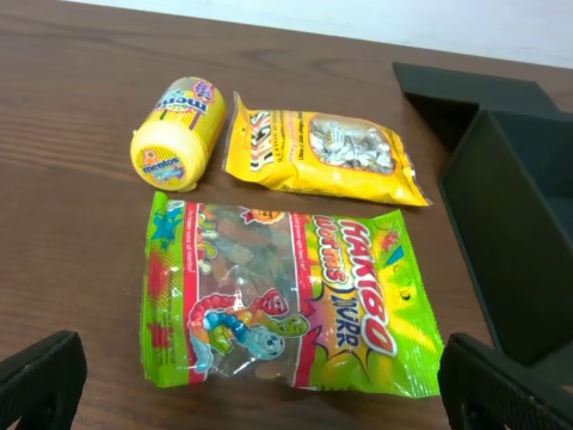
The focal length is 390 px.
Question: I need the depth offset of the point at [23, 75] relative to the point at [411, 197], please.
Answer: 0.065 meters

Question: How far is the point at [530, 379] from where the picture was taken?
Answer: 0.072 meters

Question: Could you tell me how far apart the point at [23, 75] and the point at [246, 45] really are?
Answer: 0.265 meters

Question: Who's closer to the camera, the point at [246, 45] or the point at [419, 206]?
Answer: The point at [419, 206]

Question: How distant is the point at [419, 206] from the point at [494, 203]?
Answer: 0.056 meters

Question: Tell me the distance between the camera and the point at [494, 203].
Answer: 0.283 meters

